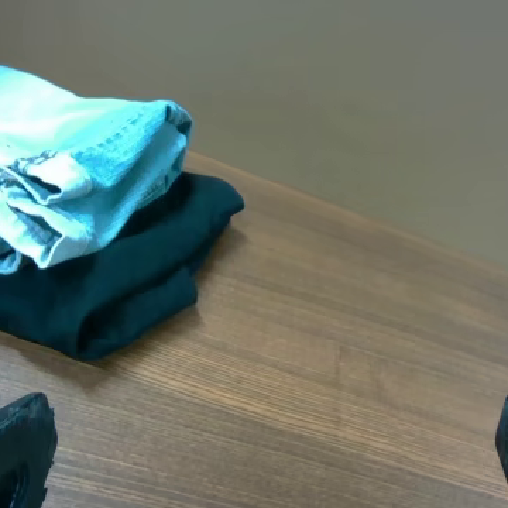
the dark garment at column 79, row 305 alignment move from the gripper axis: 11.7 cm to the left, 7.2 cm down.
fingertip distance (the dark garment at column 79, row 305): 20.9 cm.
